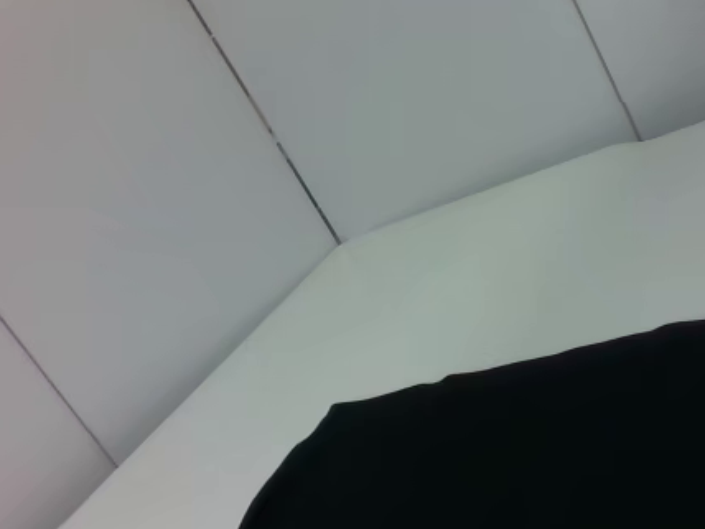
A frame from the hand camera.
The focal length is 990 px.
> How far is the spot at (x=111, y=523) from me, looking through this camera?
roughly 33.0 inches
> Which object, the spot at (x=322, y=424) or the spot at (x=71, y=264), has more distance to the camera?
the spot at (x=71, y=264)
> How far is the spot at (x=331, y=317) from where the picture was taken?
roughly 39.3 inches
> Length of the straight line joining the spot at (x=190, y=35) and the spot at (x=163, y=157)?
roughly 5.7 inches
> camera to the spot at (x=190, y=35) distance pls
roughly 44.1 inches
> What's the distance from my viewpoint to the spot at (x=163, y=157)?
roughly 42.5 inches
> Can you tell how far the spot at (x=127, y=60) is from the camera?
roughly 41.9 inches
